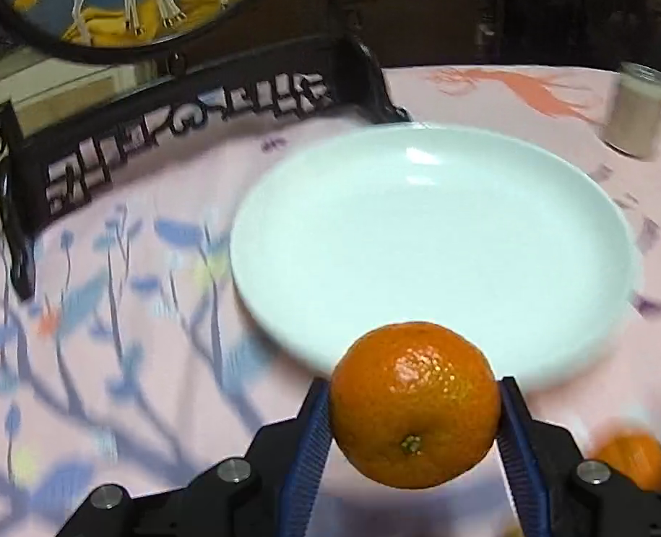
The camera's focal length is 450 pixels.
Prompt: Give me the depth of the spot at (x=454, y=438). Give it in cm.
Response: Estimated at 9.7 centimeters.

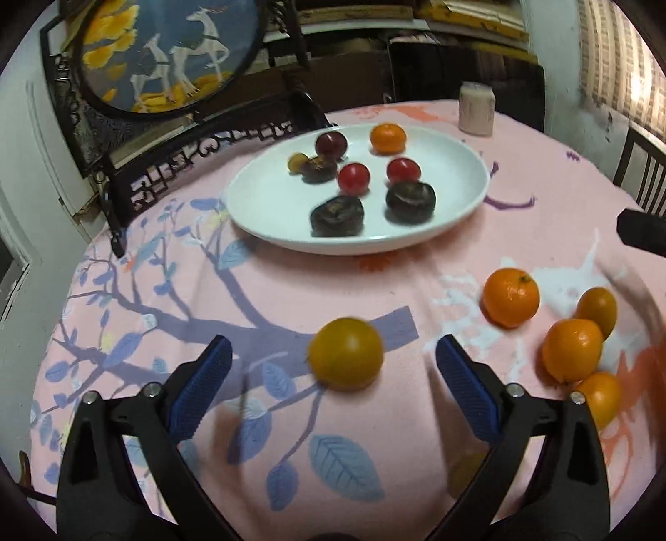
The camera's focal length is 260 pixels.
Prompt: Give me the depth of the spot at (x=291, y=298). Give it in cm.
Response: Estimated at 17.1 centimeters.

